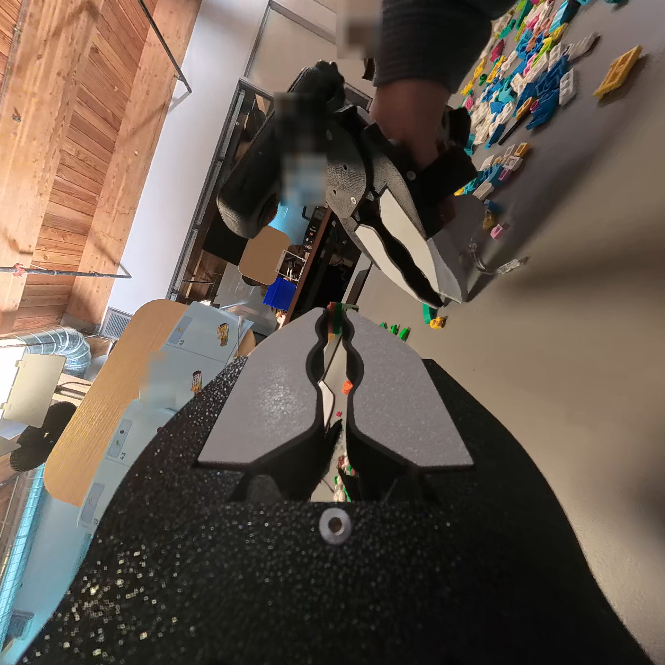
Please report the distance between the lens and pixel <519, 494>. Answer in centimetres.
5.8 cm

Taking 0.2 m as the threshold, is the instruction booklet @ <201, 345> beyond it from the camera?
yes

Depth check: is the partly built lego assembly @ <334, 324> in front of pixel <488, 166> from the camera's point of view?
yes

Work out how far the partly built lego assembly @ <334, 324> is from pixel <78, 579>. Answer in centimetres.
10.9 cm

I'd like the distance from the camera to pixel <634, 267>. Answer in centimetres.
10.5 cm

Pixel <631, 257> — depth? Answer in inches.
4.2 in

